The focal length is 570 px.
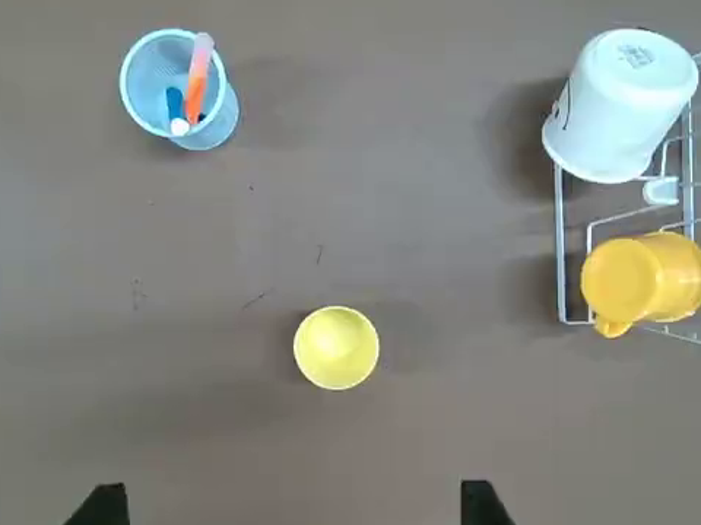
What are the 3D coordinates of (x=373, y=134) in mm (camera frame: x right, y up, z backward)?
(22, 128, -576)

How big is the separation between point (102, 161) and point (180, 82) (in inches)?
4.67

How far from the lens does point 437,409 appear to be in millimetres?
592

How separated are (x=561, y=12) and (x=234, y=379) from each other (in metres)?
0.496

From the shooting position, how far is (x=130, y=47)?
568 mm

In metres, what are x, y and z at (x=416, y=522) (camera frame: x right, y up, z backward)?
(0.071, -0.281, -0.597)

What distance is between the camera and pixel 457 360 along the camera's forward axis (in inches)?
23.20

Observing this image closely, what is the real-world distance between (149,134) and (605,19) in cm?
46.8

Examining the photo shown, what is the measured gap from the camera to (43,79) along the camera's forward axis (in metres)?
0.568

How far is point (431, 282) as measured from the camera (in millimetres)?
585

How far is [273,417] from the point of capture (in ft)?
1.936

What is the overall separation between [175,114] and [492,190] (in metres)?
0.316

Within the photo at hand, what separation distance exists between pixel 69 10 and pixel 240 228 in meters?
0.276

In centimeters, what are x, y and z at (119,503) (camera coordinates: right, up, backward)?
(-5.6, -5.9, -13.2)

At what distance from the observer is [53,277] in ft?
1.900

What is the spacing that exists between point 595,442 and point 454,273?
235 mm

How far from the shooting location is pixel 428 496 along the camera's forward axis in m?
0.596

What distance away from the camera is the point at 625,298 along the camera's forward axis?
0.442 m
